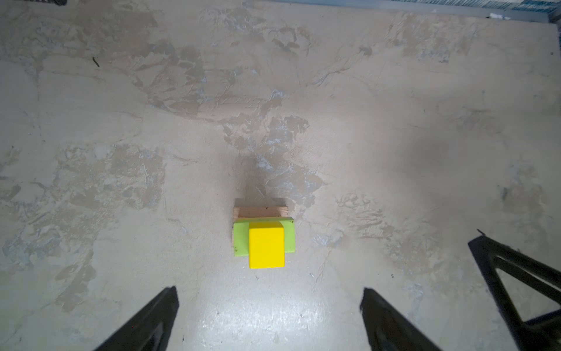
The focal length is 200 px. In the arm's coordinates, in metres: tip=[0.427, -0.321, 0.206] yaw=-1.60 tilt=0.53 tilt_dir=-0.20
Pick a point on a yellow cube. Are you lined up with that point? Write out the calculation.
Yellow cube: pixel (266, 232)
Going straight down, the gripper lands at: (259, 240)
Gap right in the picture ≈ 0.005 m
Gap up in the picture ≈ 0.006 m
Picture right, in the arm's axes = (cos(yaw), sin(yaw)) = (cos(-1.60), sin(-1.60)) = (-0.029, -1.000)
Picture up, in the arm's axes = (-sin(yaw), cos(yaw)) = (1.000, -0.029)
Move = gap right · picture right + gap up · picture up = 0.005 · (-0.029, -1.000) + 0.006 · (1.000, -0.029) = (0.006, -0.005) m
Goal = tip + move = (0.427, -0.321) + (0.006, -0.005) = (0.433, -0.326) m
Length of the move = √(0.006² + (-0.005)²) = 0.008 m
Lined up (within 0.02 m)? 0.008 < 0.02, so yes
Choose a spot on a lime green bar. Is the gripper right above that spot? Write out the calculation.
Lime green bar: pixel (242, 223)
Going straight down, the gripper lands at: (259, 240)
Gap right in the picture ≈ -0.015 m
Gap up in the picture ≈ 0.007 m
Picture right, in the arm's axes = (cos(yaw), sin(yaw)) = (cos(-1.60), sin(-1.60)) = (-0.029, -1.000)
Picture up, in the arm's axes = (-sin(yaw), cos(yaw)) = (1.000, -0.029)
Move = gap right · picture right + gap up · picture up = -0.015 · (-0.029, -1.000) + 0.007 · (1.000, -0.029) = (0.007, 0.015) m
Goal = tip + move = (0.427, -0.321) + (0.007, 0.015) = (0.434, -0.306) m
Length of the move = √(0.007² + 0.015²) = 0.017 m
Lined up (within 0.02 m)? 0.017 < 0.02, so yes
